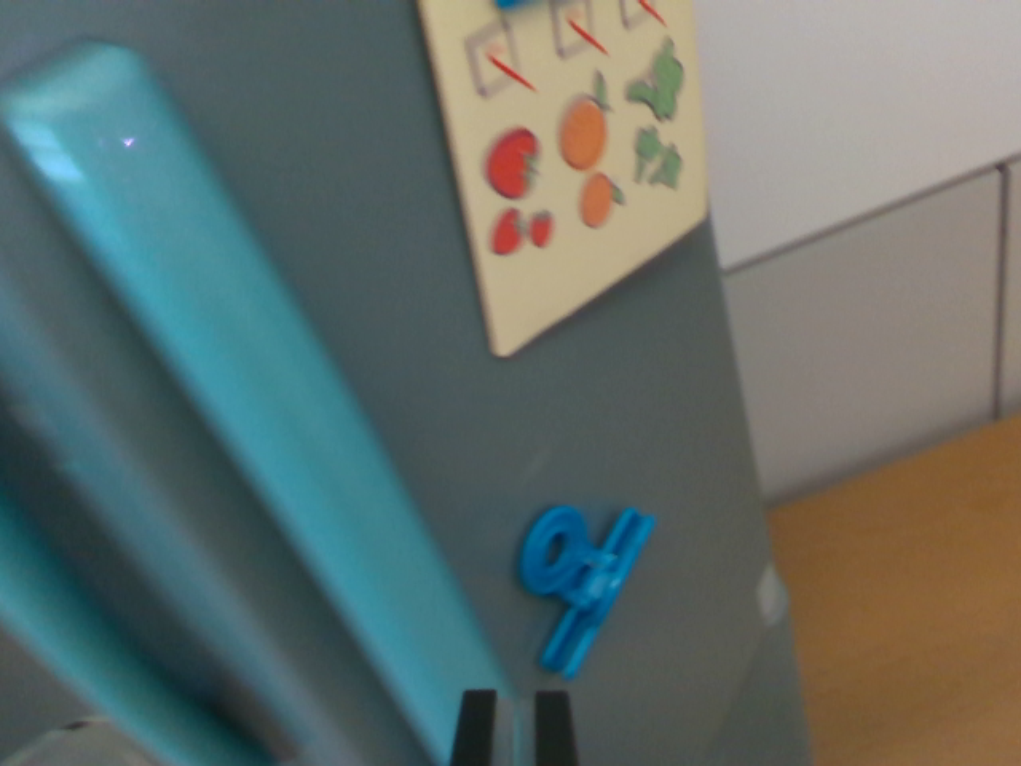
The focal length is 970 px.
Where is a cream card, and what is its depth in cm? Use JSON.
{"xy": [559, 160], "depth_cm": 22.1}
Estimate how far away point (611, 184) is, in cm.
23.5
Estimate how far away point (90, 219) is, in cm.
13.8
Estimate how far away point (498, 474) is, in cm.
23.7
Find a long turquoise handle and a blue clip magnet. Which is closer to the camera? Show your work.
Long turquoise handle: pixel (240, 399), depth ≈ 15.3 cm
Blue clip magnet: pixel (583, 583), depth ≈ 26.4 cm
Comparison: 15.3 < 26.4
Closer to the camera: long turquoise handle
